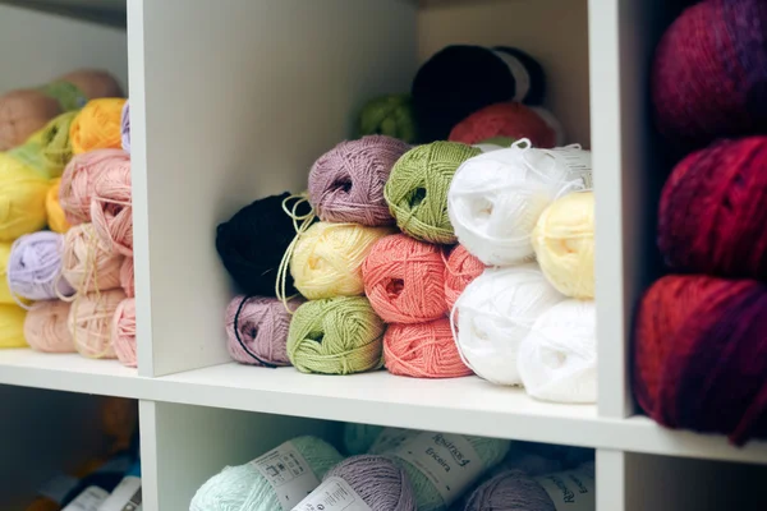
**Question:** Say which is more distant from the camera: the green yarn ball @ (426, 189) or the black yarn ball @ (469, 86).
**Answer:** The black yarn ball.

**Question:** What depth does the camera see the purple yarn ball @ (354, 180) at in inches? A rough figure will do.
**Answer:** 35 inches.

**Question:** please estimate depth for the yellow yarn ball @ (568, 244)
In inches, please. A rough figure will do.
**Answer:** 30 inches.

**Question:** Of point (8, 336) and the yarn ball @ (508, 199), which lies nearer to the camera?
**Answer:** The yarn ball @ (508, 199).

